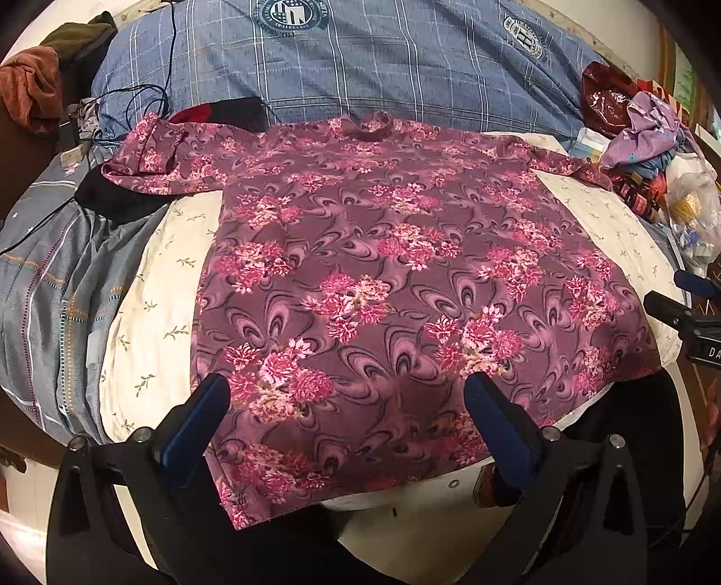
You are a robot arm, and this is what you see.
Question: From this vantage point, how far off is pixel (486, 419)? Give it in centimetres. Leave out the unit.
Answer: 8

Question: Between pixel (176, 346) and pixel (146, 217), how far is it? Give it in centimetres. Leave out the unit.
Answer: 26

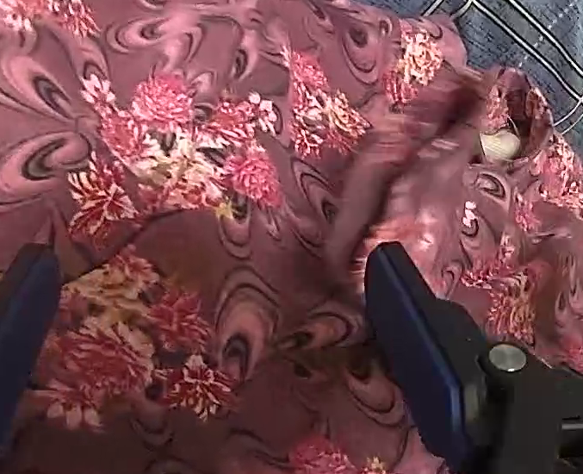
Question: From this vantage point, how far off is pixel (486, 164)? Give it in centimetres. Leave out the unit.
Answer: 28

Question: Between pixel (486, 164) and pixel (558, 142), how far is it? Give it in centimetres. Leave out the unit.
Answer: 9

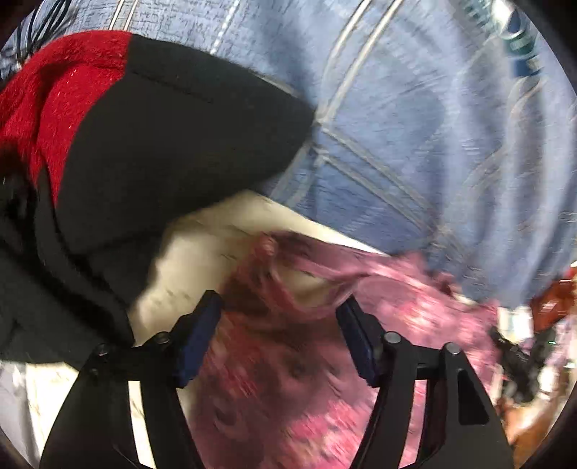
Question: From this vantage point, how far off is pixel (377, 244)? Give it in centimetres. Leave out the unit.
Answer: 17

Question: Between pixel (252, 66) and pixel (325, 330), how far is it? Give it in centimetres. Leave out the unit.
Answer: 15

